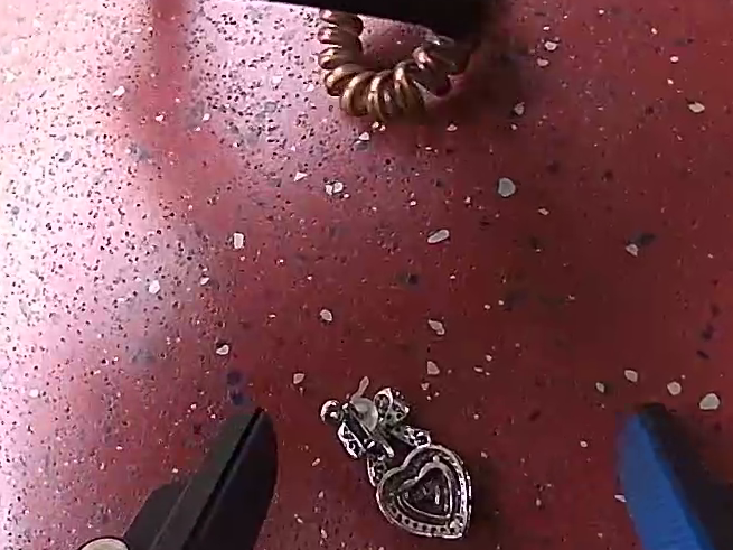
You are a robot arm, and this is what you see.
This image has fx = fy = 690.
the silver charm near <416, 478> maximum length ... 4 cm.
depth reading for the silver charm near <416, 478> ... 13 cm.
